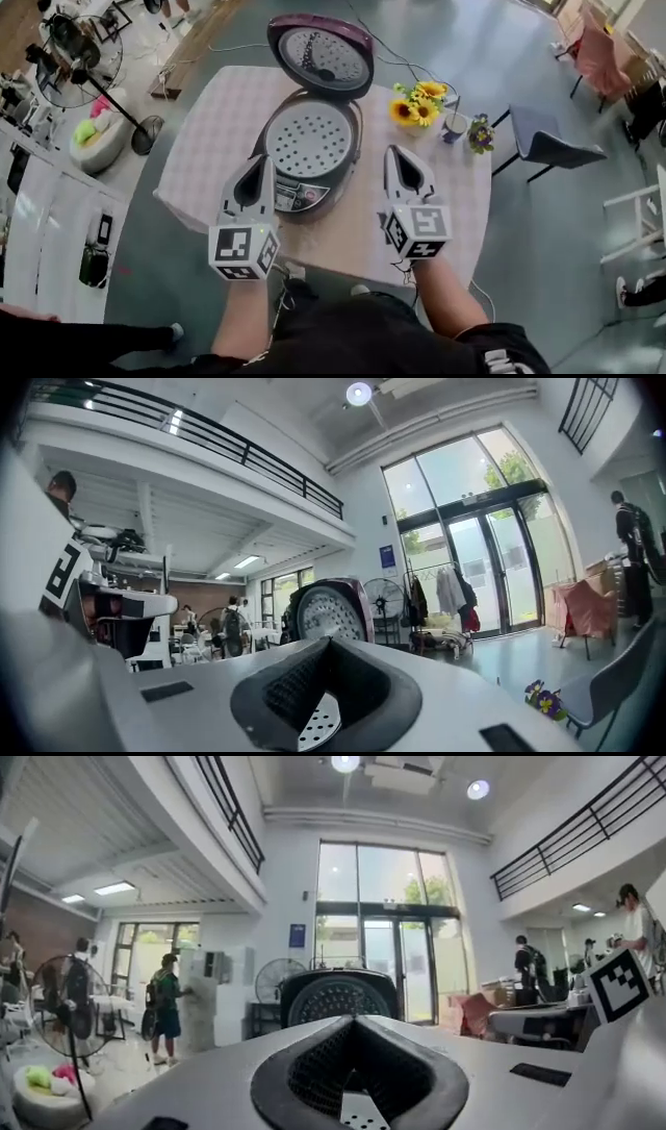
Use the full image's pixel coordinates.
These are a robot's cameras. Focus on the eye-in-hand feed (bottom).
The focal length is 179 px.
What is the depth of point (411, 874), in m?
4.436
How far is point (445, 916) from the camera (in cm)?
422.0
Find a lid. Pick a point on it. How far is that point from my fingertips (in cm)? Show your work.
Where the fingertips would meet: at (364, 1011), depth ≈ 11.0 cm
Lid: at (337, 997), depth ≈ 37.8 cm
Forward = object depth − fingertip depth = 37.8 − 11.0 = 26.8 cm
Right of the fingertips ≈ -4.0 cm
Down from the fingertips ≈ 10.0 cm
Straight-line distance = √(forward² + right² + down²) = √(26.8² + (-4.0)² + 10.0²) = 28.9 cm
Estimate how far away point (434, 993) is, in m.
3.645
